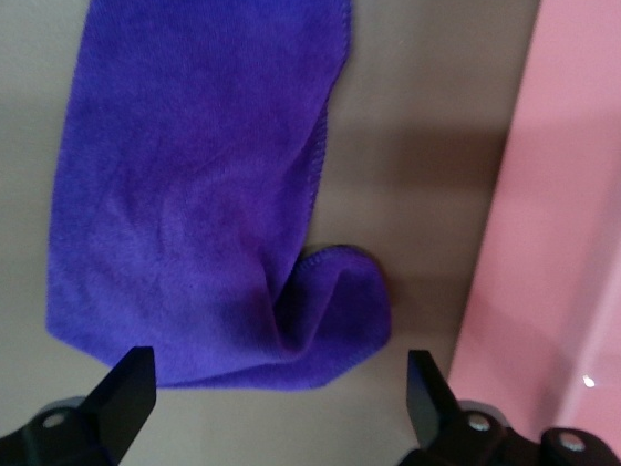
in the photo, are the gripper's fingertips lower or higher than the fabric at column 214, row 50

lower

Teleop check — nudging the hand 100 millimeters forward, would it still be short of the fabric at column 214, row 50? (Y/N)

N

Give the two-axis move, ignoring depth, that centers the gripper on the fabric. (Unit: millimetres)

33 millimeters left, 123 millimeters up

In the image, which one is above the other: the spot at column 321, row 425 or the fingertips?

the fingertips

